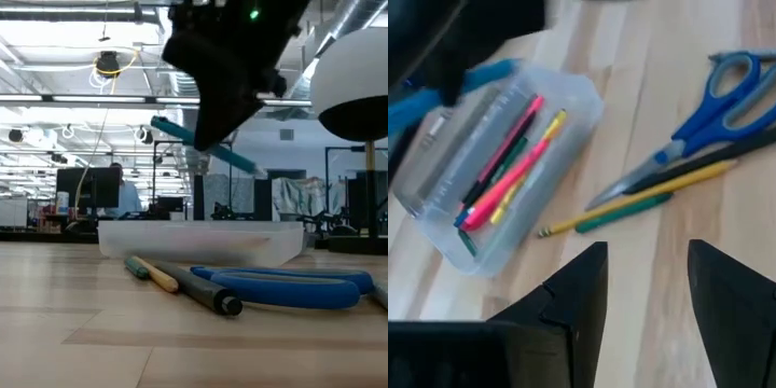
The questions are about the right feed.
Is the gripper's aim off the yellow pencil seen at [650, 191] by no more than 1.7cm?
(A) Yes
(B) No
B
Question for the scene: gripper goes 10cm ahead in its facing direction — is the yellow pencil seen at [650, 191] still beyond it?
(A) No
(B) Yes
B
